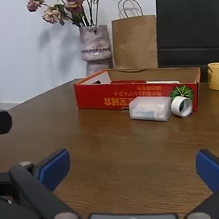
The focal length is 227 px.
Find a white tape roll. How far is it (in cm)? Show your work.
Position in the image: (182, 106)
Opposite edges: (181, 96), (181, 117)
Size in the image = 117 - 96 = 21 px
True size: about 4.7 cm
Distance = focal length * true size / size in the image = 227 * 4.7 / 21 = 50.8 cm
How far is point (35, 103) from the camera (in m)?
0.714
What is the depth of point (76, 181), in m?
0.305
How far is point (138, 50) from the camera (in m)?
0.902
